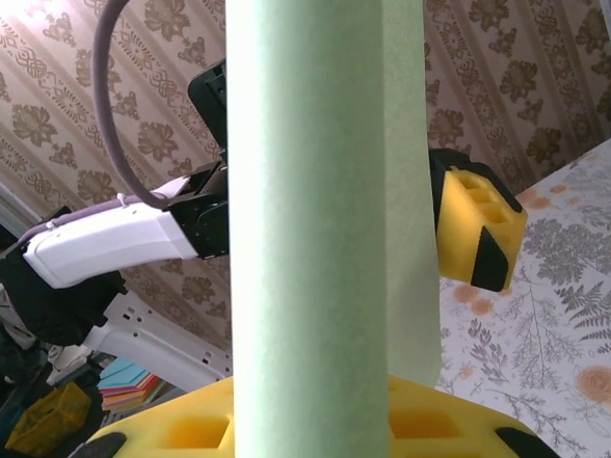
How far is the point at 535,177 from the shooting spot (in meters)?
0.78

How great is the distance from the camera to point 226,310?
84.6 cm

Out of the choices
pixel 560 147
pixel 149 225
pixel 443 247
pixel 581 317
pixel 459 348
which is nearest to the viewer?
pixel 443 247

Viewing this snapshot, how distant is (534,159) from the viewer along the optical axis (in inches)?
30.21

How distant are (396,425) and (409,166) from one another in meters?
0.10

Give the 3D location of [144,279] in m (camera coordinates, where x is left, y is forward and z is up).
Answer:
(0.317, 0.798, -0.101)

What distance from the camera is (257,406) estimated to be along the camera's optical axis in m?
0.05

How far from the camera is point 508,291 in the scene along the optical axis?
57.3 cm

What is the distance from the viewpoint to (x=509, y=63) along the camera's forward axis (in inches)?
27.02

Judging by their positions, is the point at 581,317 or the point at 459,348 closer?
the point at 581,317

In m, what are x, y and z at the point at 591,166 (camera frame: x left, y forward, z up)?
(-0.471, 0.662, 0.102)

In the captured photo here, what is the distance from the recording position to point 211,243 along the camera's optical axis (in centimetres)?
32.2

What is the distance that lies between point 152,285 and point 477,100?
700mm

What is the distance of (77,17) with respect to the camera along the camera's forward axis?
2.066 ft

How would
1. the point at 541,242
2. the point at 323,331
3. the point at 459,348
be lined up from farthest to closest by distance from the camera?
1. the point at 541,242
2. the point at 459,348
3. the point at 323,331

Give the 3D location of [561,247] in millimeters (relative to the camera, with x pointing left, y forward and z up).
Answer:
(-365, 575, -27)

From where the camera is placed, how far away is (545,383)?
44.9 cm

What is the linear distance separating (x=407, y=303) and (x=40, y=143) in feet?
2.55

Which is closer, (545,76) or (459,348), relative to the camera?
(459,348)

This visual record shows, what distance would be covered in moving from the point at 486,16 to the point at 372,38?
2.417 feet

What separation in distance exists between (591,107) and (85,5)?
2.885 ft

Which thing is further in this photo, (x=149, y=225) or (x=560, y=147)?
(x=560, y=147)

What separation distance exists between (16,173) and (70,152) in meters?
0.11
